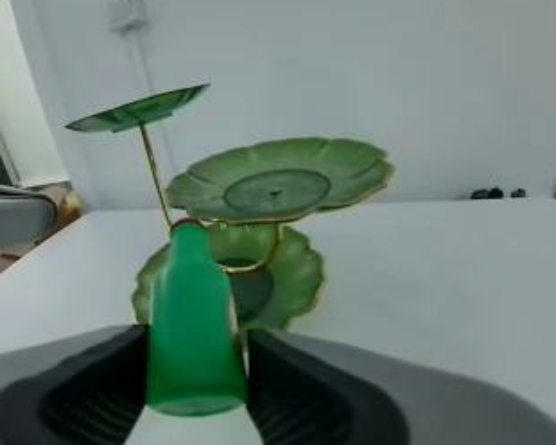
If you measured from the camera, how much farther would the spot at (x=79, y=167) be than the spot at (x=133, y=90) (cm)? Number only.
9.8
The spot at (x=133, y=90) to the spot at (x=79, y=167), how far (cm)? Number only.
31.1
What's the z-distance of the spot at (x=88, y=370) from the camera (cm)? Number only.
6.1
